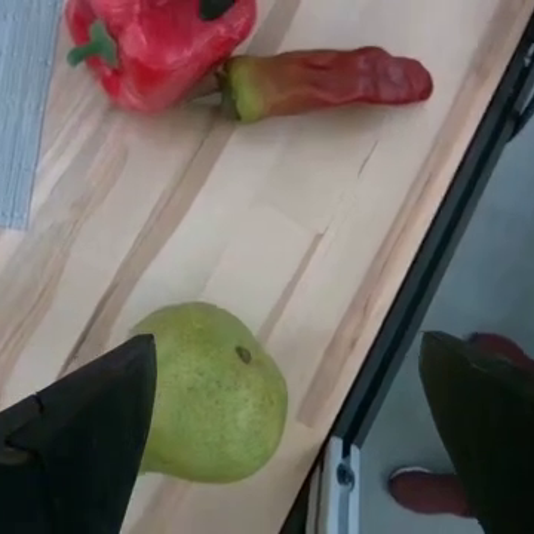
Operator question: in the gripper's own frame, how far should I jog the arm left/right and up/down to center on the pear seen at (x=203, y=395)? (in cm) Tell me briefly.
It's 2.6cm to the left and 5.5cm down.
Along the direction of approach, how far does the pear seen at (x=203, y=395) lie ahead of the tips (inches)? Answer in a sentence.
The axial distance from the jaws to the pear seen at (x=203, y=395) is 2.5in.
